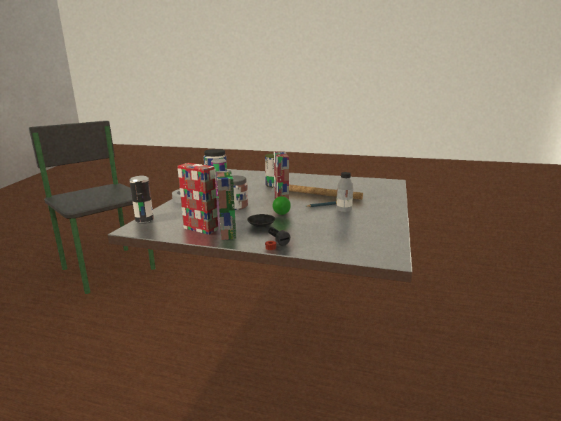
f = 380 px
the depth at the can at (142, 199)? Roughly is fine. 1.11 metres
For this photo, is the spot at (210, 209) or the bottle at (344, 193) closer to the camera? the spot at (210, 209)
For this image, is the camera closer to the box at (281, 174) or not, when compared with the spot at (545, 269)? Return a boolean. true
Now determine: the spot at (252, 216) or the spot at (218, 164), which is farther from the camera? the spot at (218, 164)
